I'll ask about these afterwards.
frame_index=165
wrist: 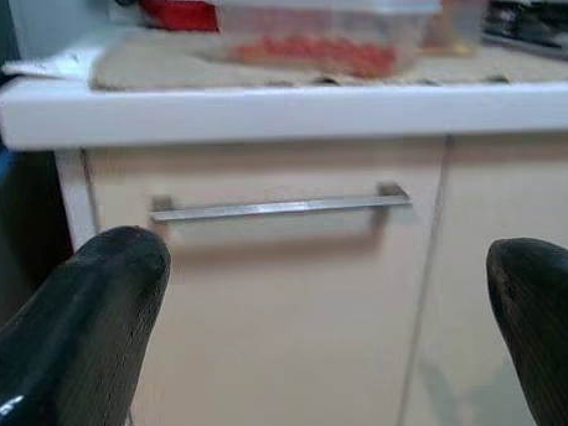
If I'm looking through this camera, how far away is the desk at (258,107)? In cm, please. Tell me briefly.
Approximately 36.8 cm.

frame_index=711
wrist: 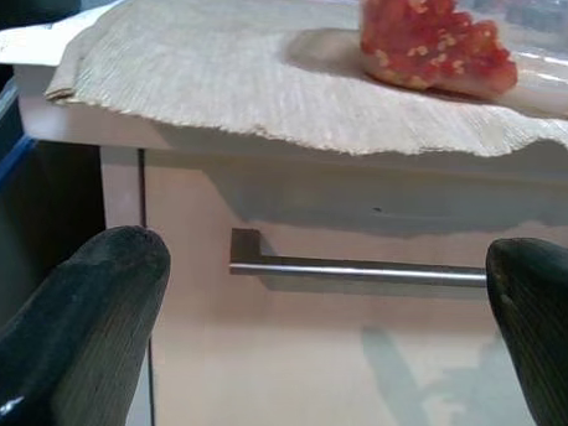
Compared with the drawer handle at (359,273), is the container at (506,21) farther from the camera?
no

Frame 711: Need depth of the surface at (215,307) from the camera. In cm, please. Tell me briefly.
29.7 cm from the camera.

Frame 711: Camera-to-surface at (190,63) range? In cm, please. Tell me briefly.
Close to 23.2 cm.

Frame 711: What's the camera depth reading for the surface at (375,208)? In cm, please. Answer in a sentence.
The surface at (375,208) sits about 26.3 cm away.

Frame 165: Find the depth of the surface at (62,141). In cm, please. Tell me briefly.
Close to 35.2 cm.

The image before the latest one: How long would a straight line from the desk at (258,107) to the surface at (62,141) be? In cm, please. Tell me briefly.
Estimated: 13.8 cm.

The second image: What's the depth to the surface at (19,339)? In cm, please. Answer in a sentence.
It's about 6.1 cm away.

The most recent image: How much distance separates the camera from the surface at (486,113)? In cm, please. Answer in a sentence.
It's 21.0 cm away.

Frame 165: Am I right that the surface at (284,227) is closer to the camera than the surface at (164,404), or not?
yes

